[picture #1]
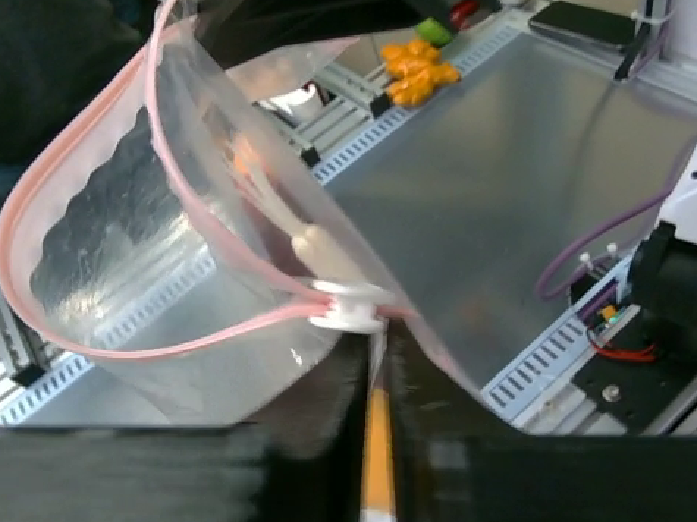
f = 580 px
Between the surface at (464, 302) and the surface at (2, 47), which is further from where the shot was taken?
The surface at (2, 47).
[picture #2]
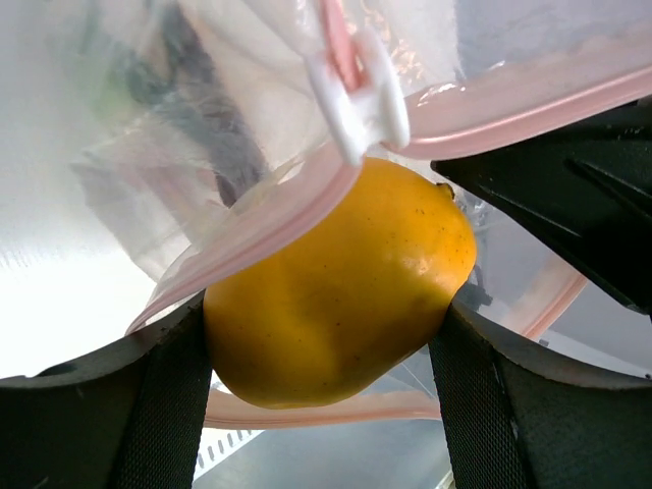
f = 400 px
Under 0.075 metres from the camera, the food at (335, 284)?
No.
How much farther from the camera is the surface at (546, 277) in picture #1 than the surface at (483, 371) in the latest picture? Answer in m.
0.470 metres.
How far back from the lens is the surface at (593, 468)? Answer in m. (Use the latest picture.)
~0.058 metres.
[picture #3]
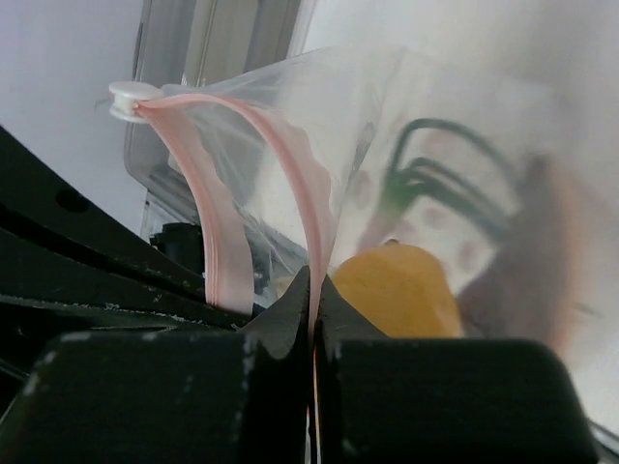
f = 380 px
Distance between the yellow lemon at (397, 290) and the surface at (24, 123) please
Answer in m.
~0.717 metres.
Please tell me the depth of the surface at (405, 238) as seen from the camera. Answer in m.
~0.410 metres.
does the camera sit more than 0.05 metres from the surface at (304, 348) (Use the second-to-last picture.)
Yes.
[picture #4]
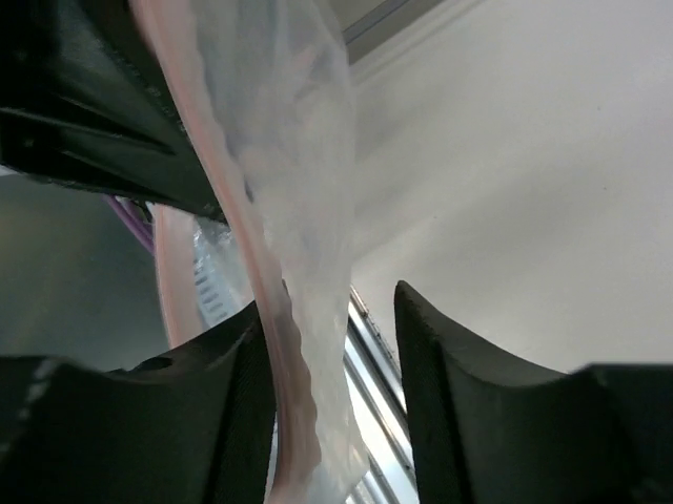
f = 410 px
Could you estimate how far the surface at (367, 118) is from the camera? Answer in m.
~0.416 metres.
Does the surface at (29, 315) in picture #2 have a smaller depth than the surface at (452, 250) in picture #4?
Yes.
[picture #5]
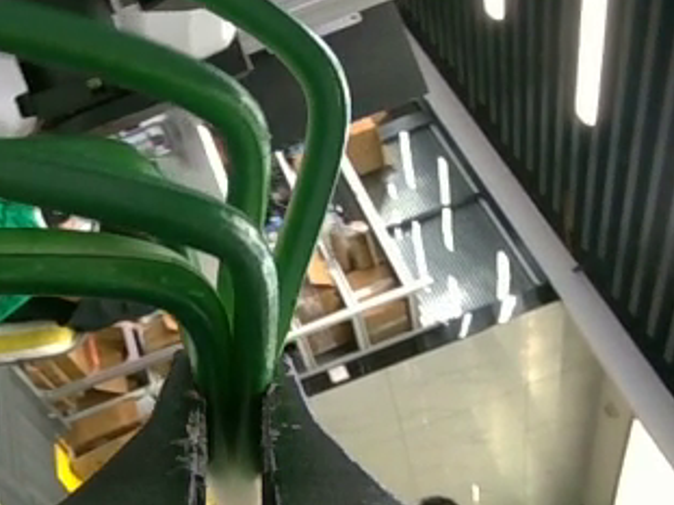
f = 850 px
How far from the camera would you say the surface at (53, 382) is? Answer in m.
~4.191 metres.
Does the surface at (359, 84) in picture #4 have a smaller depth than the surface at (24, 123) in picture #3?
Yes.
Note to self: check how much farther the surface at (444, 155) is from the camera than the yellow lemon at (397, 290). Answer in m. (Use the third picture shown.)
~0.212 metres.
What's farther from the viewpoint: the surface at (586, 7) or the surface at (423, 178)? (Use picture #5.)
The surface at (423, 178).
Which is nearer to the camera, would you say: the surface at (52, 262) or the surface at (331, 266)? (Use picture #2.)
The surface at (331, 266).
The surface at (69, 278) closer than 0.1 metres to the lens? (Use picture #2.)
No.
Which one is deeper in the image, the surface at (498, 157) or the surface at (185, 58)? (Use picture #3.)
The surface at (185, 58).
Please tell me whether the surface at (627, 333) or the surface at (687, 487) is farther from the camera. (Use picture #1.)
The surface at (627, 333).
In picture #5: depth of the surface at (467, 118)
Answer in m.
~5.265 metres.
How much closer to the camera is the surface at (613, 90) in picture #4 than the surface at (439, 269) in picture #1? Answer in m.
0.247 metres.
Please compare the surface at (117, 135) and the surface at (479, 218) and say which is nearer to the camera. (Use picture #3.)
The surface at (479, 218).
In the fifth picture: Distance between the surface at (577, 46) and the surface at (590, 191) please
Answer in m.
~0.787 metres.
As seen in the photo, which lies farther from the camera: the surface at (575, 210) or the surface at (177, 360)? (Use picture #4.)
The surface at (575, 210).
